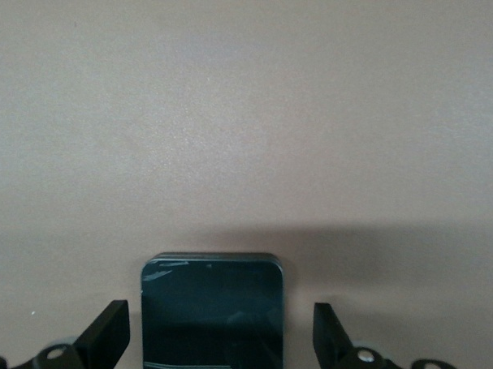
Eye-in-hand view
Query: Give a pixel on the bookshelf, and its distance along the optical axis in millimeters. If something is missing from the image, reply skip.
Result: skip
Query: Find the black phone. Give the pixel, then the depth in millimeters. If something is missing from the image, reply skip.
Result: (212, 325), 157 millimetres
